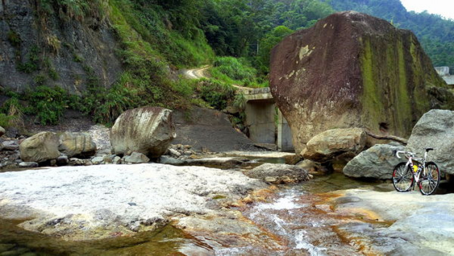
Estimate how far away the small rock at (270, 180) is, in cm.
828.1
